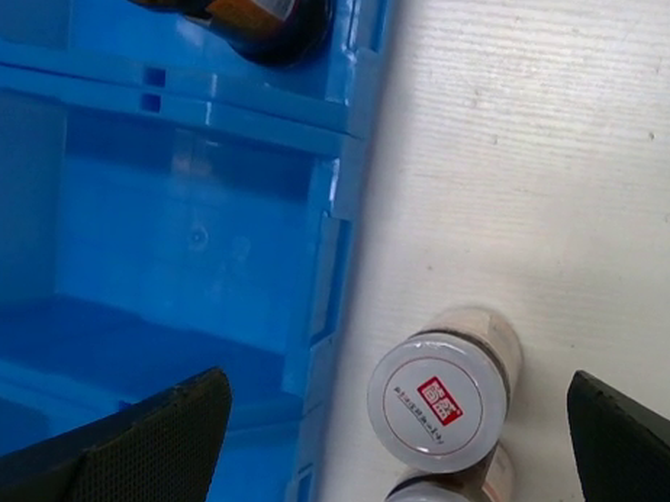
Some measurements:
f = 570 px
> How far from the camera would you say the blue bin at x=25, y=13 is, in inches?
13.3 in
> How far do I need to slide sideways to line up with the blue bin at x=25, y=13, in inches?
9.2 in left
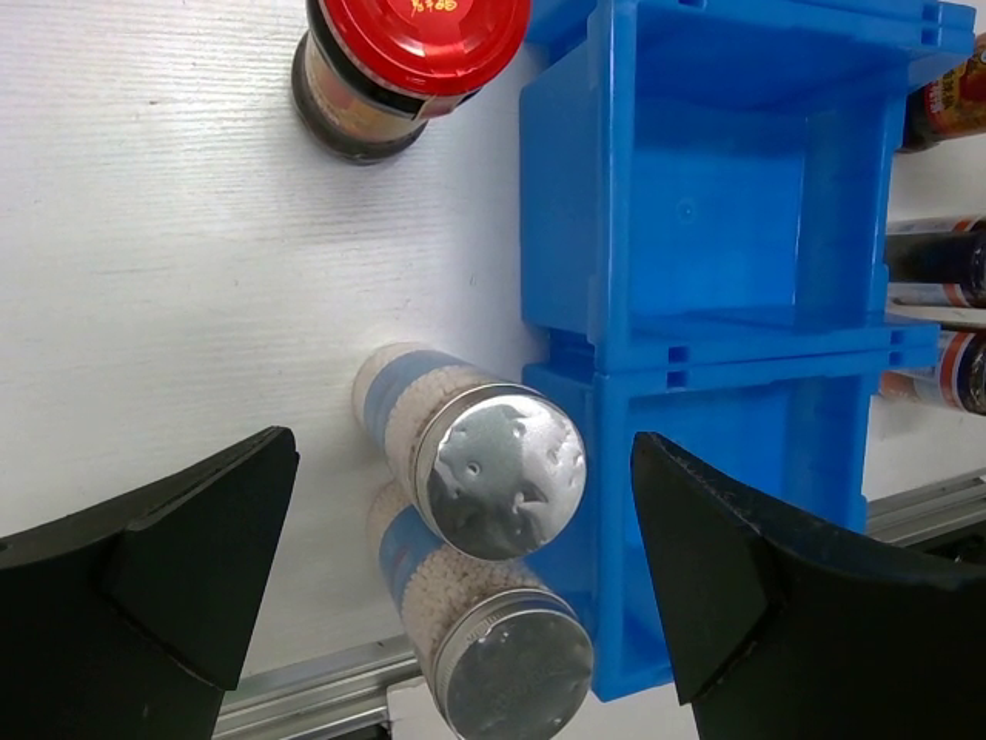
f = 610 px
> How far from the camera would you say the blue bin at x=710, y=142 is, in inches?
14.6 in
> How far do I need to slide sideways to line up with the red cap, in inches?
0.4 in left
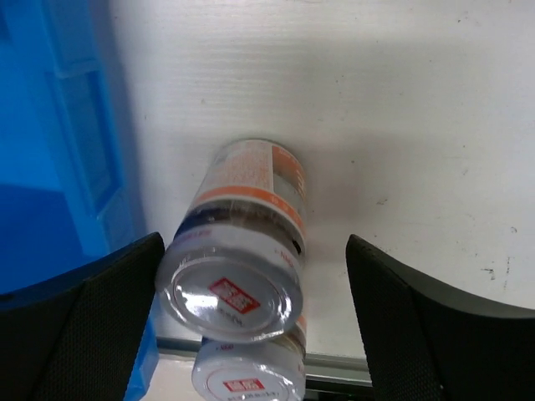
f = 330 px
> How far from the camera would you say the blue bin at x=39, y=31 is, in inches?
4.6 in
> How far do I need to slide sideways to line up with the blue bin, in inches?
3.0 in left
